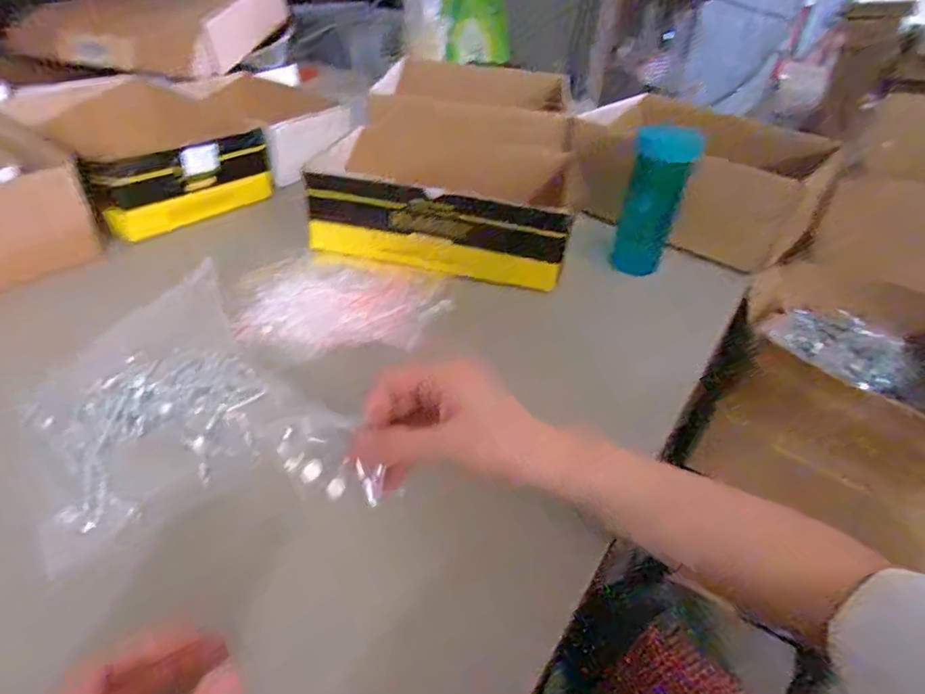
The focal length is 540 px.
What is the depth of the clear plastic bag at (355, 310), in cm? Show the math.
Edge pixels: (238, 285), (449, 310)
True size ≈ 22.7 cm
Size in pixels = sqrt((449 - 238)^2 + (310 - 285)^2) = 212 px
Distance = focal length * true size / size in pixels = 540 * 22.7 / 212 = 57.8 cm
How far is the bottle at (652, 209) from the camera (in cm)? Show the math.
Edge pixels: (674, 125), (640, 276)
True size ≈ 18.7 cm
Size in pixels = sqrt((674 - 640)^2 + (276 - 125)^2) = 155 px
Distance = focal length * true size / size in pixels = 540 * 18.7 / 155 = 65.1 cm
